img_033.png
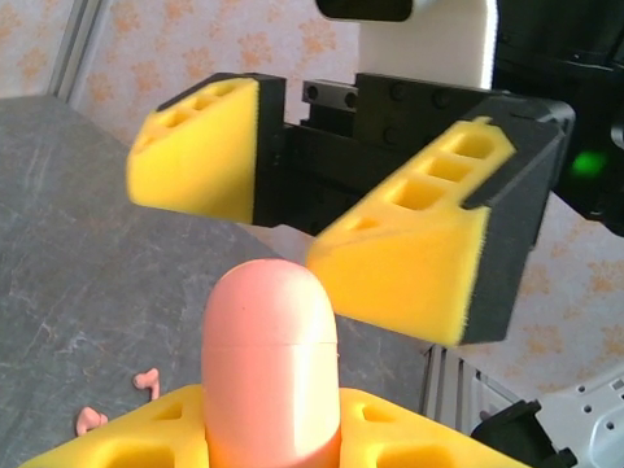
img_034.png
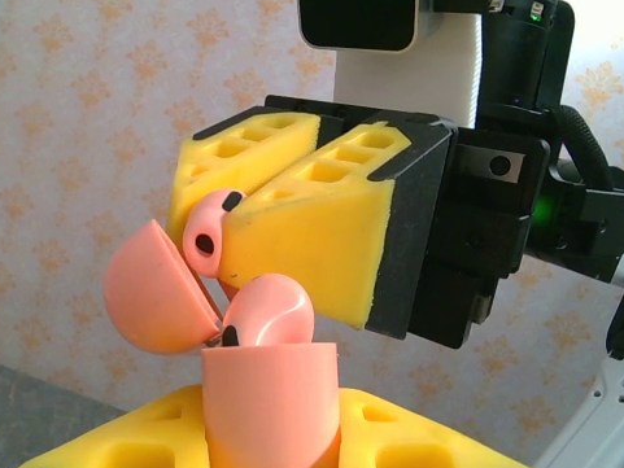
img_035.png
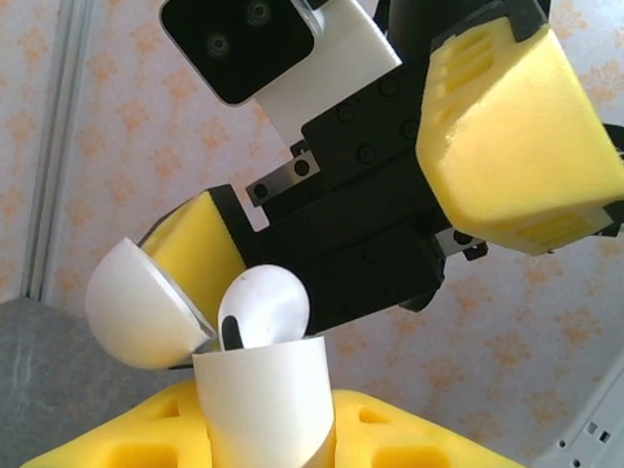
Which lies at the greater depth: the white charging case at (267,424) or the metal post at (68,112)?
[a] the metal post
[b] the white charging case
a
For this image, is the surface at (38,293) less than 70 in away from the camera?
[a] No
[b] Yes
b
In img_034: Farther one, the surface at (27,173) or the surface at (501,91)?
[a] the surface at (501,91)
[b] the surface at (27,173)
b
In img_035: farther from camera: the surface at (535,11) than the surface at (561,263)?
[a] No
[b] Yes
a
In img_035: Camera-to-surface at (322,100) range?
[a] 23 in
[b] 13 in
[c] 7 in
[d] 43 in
c
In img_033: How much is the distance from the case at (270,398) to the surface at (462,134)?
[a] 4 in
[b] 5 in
a
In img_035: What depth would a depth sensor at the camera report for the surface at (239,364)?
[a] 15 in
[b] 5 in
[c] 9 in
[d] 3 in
d
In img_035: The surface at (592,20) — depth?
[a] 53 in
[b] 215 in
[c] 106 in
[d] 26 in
d
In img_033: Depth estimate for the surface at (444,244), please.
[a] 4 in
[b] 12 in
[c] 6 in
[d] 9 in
a
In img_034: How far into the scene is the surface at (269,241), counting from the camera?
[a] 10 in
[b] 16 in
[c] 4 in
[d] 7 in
c
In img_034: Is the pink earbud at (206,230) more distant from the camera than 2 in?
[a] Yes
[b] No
a
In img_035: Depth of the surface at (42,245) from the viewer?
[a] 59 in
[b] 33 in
b
